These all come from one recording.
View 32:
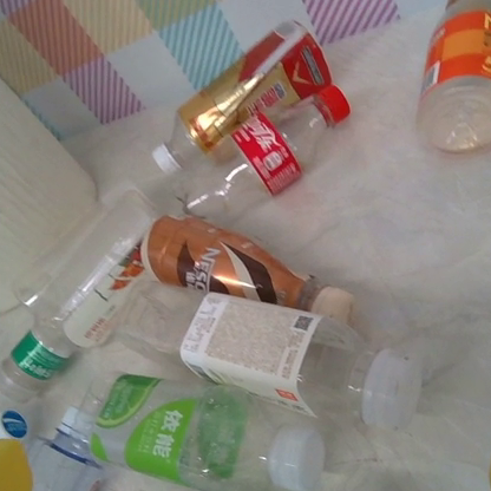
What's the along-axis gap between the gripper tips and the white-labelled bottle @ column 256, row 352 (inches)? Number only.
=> 5.3
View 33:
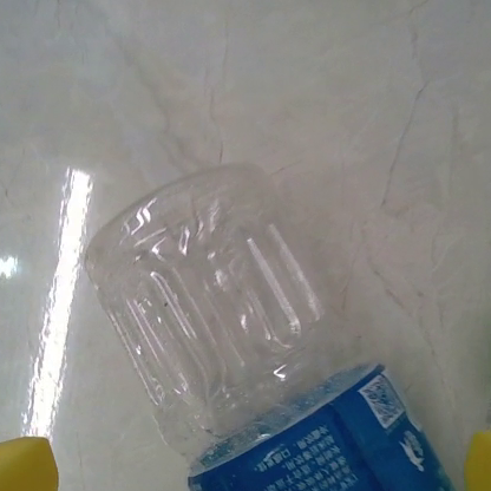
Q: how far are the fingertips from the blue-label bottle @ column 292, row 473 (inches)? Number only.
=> 0.8
